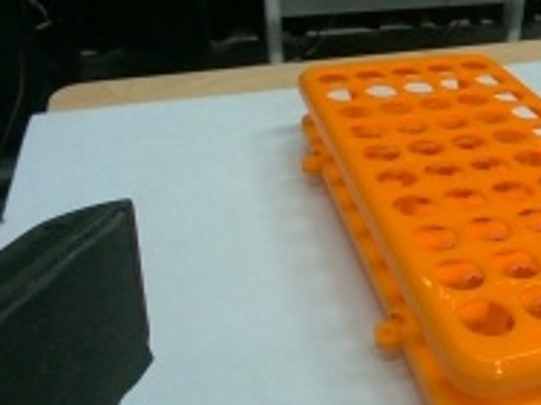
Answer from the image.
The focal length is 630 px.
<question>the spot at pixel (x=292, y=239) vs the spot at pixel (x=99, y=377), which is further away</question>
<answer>spot at pixel (x=292, y=239)</answer>
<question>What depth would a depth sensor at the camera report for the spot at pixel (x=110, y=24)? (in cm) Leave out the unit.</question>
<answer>196.9</answer>
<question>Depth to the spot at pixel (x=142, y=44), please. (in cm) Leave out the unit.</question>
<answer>190.3</answer>
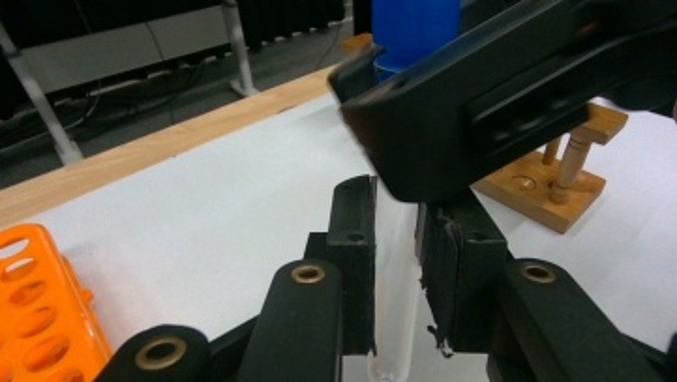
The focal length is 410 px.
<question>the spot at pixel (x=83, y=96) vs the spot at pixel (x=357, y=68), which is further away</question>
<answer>spot at pixel (x=83, y=96)</answer>
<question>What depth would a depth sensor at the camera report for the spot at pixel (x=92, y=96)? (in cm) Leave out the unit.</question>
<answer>190.3</answer>
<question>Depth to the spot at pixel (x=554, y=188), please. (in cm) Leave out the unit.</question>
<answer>29.6</answer>
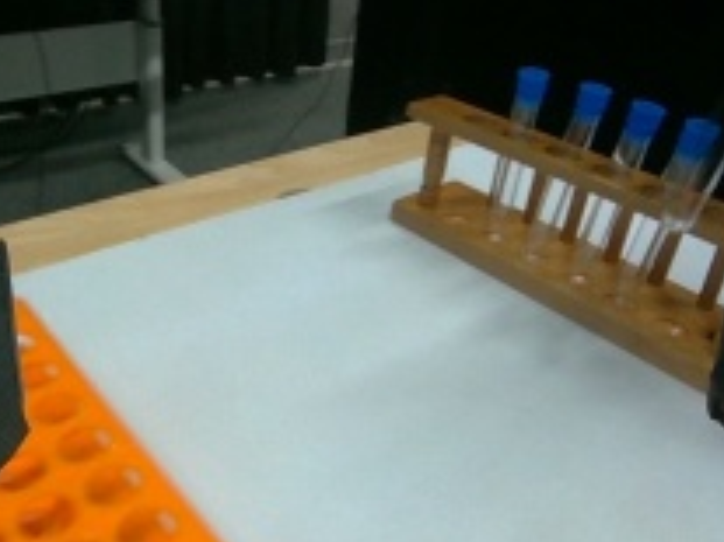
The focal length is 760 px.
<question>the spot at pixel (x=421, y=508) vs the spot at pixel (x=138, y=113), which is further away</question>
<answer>spot at pixel (x=138, y=113)</answer>
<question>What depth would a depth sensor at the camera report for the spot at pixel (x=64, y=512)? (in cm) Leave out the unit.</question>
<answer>23.4</answer>
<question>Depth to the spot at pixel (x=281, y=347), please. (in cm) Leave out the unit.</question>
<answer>39.6</answer>
